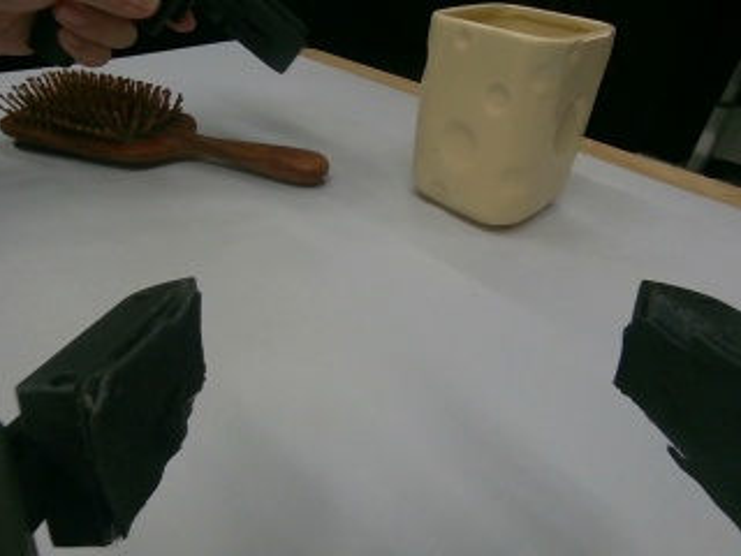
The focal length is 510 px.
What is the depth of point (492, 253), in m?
0.289
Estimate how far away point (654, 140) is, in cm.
151.5
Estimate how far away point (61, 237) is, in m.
0.274
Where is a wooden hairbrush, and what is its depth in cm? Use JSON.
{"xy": [96, 116], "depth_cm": 34.0}
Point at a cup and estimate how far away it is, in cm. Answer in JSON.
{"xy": [515, 61], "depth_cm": 24.7}
